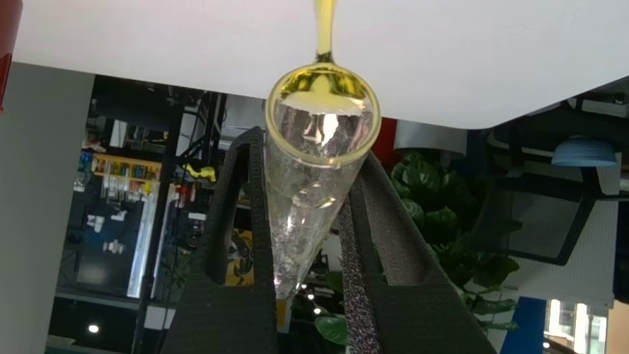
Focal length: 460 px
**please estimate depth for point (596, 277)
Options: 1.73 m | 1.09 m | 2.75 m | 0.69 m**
2.75 m

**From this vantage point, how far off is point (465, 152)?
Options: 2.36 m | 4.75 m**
2.36 m

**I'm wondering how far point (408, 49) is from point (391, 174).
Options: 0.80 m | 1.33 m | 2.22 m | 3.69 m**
2.22 m

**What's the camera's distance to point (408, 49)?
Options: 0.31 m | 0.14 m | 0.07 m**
0.31 m

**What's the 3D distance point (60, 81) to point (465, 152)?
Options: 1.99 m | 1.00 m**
1.99 m

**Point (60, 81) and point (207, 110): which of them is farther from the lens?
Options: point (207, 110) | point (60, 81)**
point (207, 110)

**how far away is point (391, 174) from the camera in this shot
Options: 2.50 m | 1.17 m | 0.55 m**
2.50 m

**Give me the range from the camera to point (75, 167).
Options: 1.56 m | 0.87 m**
0.87 m

